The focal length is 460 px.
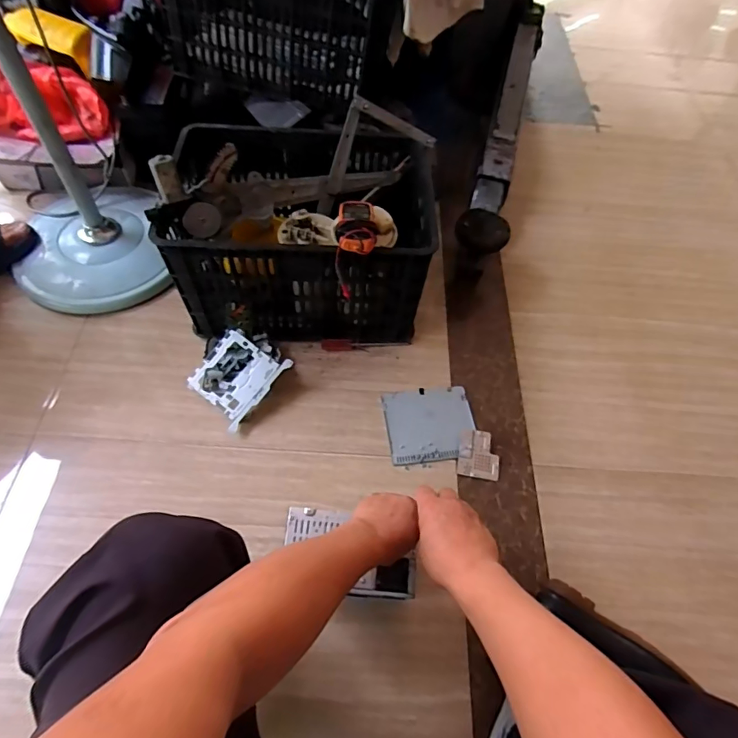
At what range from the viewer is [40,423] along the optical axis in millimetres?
906

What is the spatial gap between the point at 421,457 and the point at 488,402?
195 millimetres

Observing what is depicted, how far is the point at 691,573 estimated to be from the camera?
31.56 inches

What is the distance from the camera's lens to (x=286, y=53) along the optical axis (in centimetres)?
104.3

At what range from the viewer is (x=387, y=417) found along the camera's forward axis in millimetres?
943

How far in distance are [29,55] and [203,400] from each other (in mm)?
1006

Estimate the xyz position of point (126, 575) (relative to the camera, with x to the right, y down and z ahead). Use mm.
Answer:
(-186, 159, 357)

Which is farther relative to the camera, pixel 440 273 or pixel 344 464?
pixel 440 273

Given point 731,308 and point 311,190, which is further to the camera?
point 731,308

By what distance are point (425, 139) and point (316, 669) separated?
3.166 feet

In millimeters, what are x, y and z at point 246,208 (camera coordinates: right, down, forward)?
(-231, -302, 873)

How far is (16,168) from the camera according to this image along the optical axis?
1212 millimetres

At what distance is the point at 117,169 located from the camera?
123.3 centimetres

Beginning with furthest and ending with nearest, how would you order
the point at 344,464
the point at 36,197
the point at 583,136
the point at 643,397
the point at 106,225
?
the point at 583,136 > the point at 36,197 > the point at 106,225 > the point at 643,397 > the point at 344,464

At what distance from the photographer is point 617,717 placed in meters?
0.292

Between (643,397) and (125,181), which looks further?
(125,181)

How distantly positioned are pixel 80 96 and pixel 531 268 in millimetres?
1210

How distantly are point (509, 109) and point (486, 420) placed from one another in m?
0.951

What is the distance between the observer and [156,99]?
47.04 inches

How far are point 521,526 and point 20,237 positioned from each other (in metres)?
1.279

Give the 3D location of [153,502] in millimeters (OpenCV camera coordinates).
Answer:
(-394, 244, 847)

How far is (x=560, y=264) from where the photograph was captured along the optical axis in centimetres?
123.6

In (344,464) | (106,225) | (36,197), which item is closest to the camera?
(344,464)
